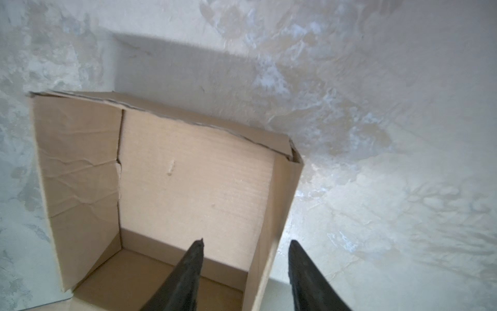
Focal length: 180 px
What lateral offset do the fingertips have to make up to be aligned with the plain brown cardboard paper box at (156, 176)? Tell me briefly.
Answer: Approximately 0.081 m left.
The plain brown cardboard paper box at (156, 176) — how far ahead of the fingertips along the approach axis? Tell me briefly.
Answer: Close to 0.074 m.
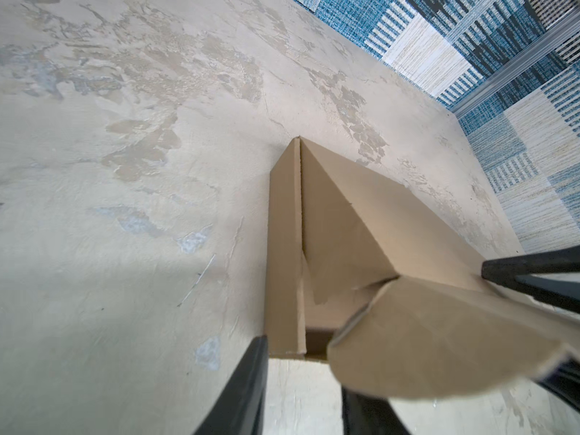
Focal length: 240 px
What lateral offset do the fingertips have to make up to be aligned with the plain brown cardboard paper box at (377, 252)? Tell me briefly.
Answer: Approximately 0.035 m right.
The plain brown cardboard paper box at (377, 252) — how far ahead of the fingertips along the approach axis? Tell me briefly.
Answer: Close to 0.029 m.
